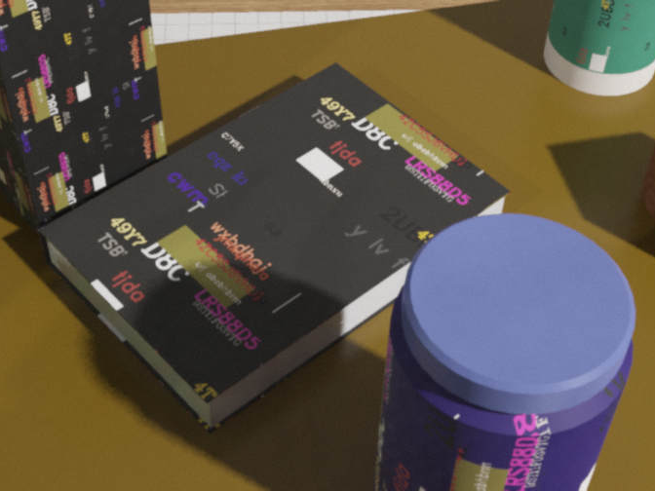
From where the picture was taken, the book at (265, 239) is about 20.8in away.
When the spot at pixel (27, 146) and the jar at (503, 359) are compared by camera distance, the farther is the spot at pixel (27, 146).
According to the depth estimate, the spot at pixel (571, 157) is 23.7in from the camera.
